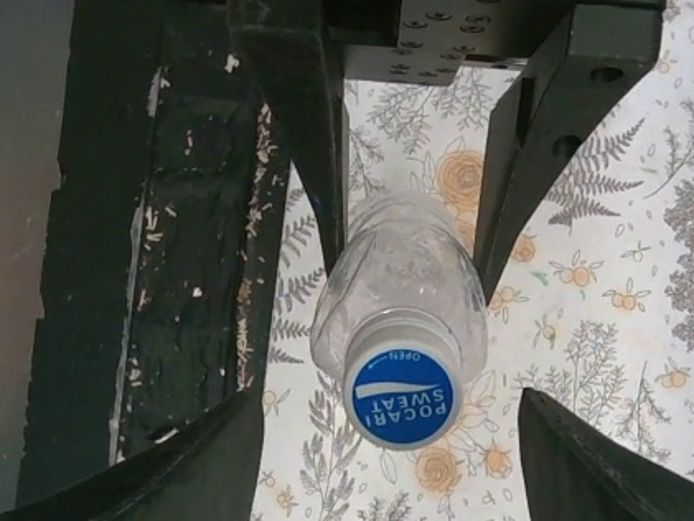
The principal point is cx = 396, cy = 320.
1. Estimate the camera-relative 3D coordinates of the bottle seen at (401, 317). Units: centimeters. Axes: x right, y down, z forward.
(0.1, -0.1, 18.1)
